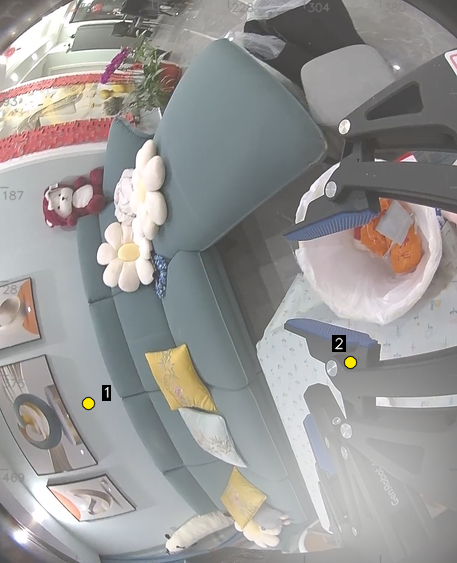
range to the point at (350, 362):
0.08 metres
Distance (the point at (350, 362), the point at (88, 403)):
1.78 metres
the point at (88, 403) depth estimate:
1.14 metres
